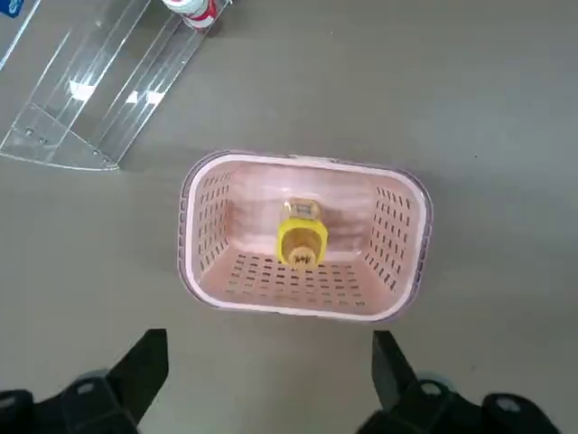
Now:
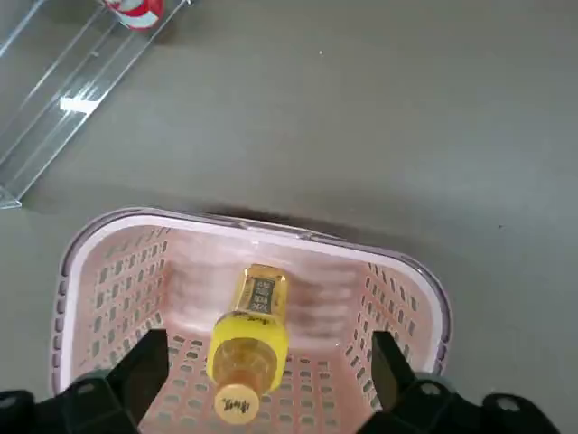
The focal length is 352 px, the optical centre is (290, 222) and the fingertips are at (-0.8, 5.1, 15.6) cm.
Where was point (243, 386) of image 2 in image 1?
[305, 247]
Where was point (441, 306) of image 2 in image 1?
[425, 201]
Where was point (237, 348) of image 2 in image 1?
[296, 233]
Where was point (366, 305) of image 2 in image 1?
[377, 219]
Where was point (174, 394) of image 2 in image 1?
[249, 283]
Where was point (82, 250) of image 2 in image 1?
[195, 178]
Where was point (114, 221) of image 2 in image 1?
[212, 160]
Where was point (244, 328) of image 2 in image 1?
[299, 223]
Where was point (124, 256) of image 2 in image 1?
[210, 189]
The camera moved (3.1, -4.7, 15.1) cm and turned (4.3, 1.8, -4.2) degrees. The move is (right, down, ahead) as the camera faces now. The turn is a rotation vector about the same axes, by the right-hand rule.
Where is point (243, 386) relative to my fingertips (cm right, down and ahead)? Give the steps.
Same point in image 1: (305, 247)
Lens distortion: small
With the camera's turn undone = (305, 247) rotated by (-4.3, -1.8, 4.2) degrees = (291, 274)
Shift in y = 274 - 386 = -112 px
Pixels from centre = 274 - 222 = 52 px
Depth = (focal length * move down - pixels from centre * move ahead) / shift = (352 * (-4.7) - 52 * 15.1) / (-112) = (-1654.4 - 785.2) / (-112) = -2439.6 / (-112) = 21.8 cm
Right of the camera = (x - centre x) * depth / focal length = (243 - 290) * 21.8 / 352 = -2.9 cm
Down from the camera = (y - centre y) * depth / focal length = (386 - 222) * 21.8 / 352 = 10.2 cm
From the fingertips = (right, down, depth) - fingertips = (-2.9, 10.2, 21.8) - (-0.8, 5.1, 15.6) = (-2.1, 5.1, 6.2) cm
Between the fingers? no
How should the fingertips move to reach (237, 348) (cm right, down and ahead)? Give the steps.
Same point in image 1: (296, 233)
Lens distortion: small
With the camera's turn undone = (296, 233) rotated by (-4.3, -1.8, 4.2) degrees = (283, 260)
Shift in y = 260 - 348 = -88 px
Pixels from centre = 260 - 222 = 38 px
Depth = (focal length * move down - pixels from centre * move ahead) / shift = (352 * (-4.7) - 38 * 15.1) / (-88) = (-1654.4 - 573.8) / (-88) = -2228.2 / (-88) = 25.3 cm
Right of the camera = (x - centre x) * depth / focal length = (237 - 290) * 25.3 / 352 = -3.8 cm
Down from the camera = (y - centre y) * depth / focal length = (348 - 222) * 25.3 / 352 = 9.1 cm
From the fingertips = (right, down, depth) - fingertips = (-3.8, 9.1, 25.3) - (-0.8, 5.1, 15.6) = (-3.0, 4.0, 9.7) cm
Between the fingers? no
